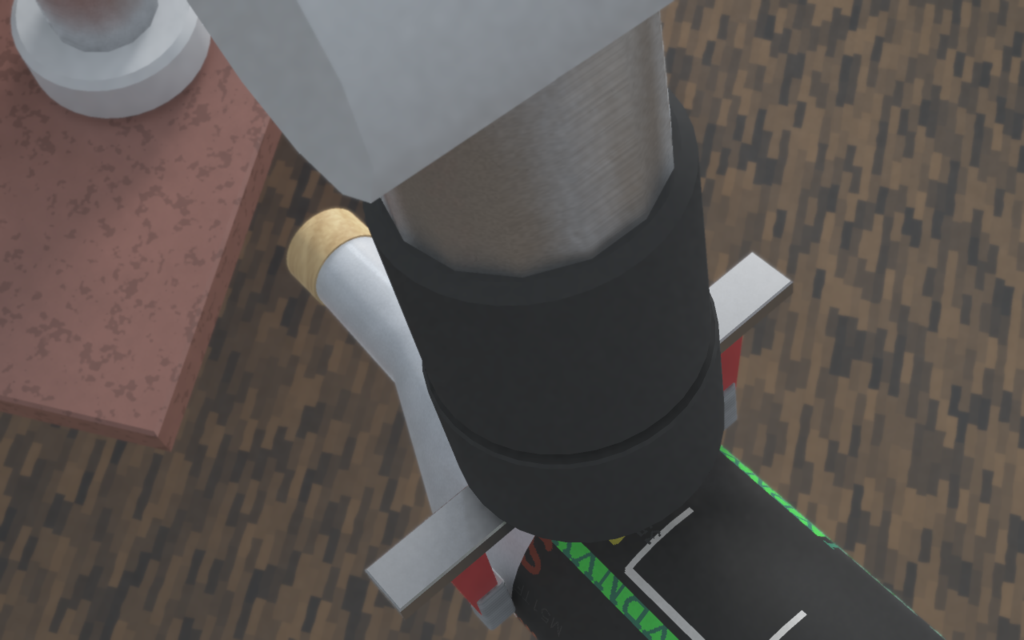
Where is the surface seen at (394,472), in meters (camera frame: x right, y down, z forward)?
(-0.120, 0.154, 1.342)

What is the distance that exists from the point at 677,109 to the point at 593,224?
39 mm

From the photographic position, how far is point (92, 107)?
0.691 m

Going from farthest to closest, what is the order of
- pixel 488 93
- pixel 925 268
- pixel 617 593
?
pixel 925 268, pixel 617 593, pixel 488 93

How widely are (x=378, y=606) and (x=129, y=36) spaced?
2.466 ft

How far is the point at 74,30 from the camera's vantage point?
0.661 meters

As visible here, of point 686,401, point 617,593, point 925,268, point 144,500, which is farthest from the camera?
point 925,268

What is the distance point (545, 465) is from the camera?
0.285 metres

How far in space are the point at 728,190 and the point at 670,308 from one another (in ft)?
4.015

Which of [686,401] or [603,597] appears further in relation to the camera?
[603,597]

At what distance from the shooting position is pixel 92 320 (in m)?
0.662

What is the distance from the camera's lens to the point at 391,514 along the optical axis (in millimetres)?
1326

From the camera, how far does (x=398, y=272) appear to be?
0.815ft

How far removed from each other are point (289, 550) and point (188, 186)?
69.3 centimetres

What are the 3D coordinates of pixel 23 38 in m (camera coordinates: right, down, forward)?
(-0.252, -0.145, 0.682)

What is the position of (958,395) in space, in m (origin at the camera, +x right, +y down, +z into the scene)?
(0.460, 0.078, 1.367)

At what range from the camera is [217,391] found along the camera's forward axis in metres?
1.375

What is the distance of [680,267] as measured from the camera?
25.3cm

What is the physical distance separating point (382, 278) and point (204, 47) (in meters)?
0.331

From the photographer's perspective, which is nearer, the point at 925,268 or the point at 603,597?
the point at 603,597

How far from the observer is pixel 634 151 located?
0.225 meters

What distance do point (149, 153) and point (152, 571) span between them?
71.5cm

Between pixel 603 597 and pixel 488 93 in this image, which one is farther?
pixel 603 597
